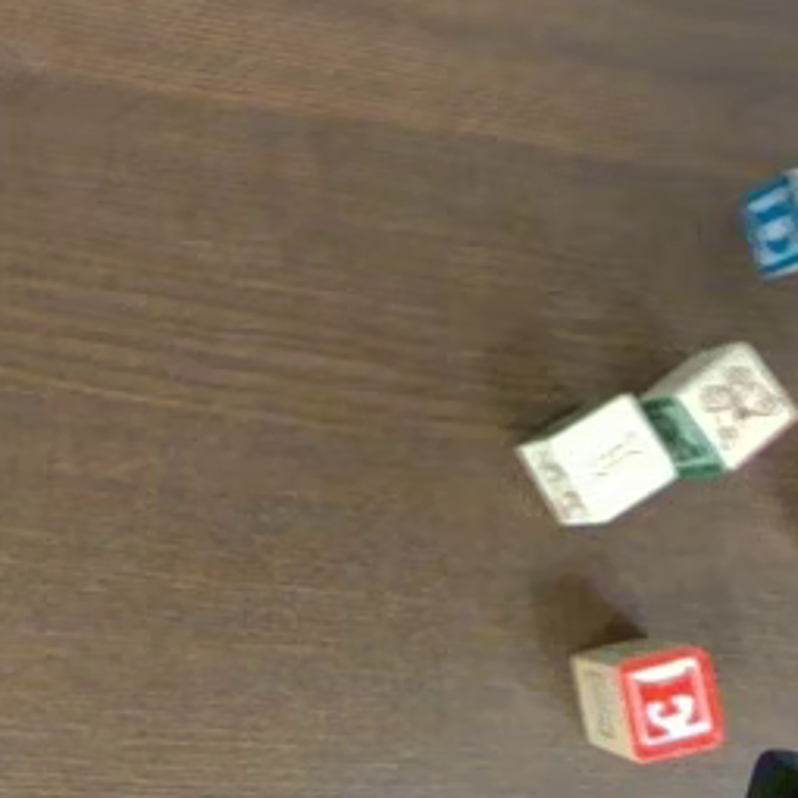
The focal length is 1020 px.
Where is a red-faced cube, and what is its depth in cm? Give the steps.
Pixel: (646, 683)
Edges: (582, 713), (714, 687)
Size in the image = sqrt((714 - 582)**2 + (713 - 687)**2) = 135 px
Physical size ~ 4.1 cm
Distance from the camera = focal length * physical size / size in the image = 1020 * 4.1 / 135 = 31.0 cm
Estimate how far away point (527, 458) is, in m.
0.336
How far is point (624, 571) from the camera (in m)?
0.341
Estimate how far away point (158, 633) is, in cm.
32.0
